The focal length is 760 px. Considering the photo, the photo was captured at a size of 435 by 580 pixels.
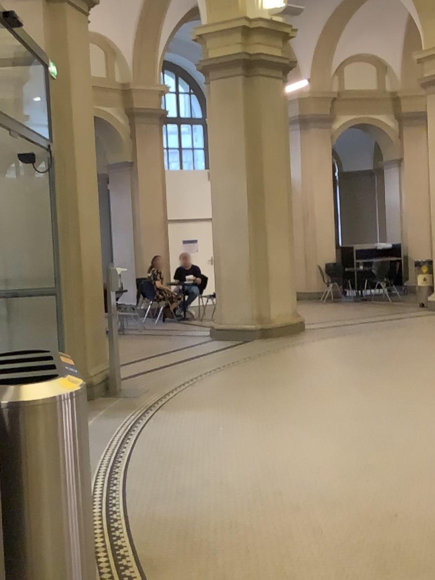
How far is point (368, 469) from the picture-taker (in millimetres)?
4865

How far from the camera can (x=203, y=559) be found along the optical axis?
145 inches

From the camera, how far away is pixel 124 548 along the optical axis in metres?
3.80

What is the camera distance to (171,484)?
473 cm

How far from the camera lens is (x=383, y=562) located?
359 centimetres

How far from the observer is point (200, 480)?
4.79 metres
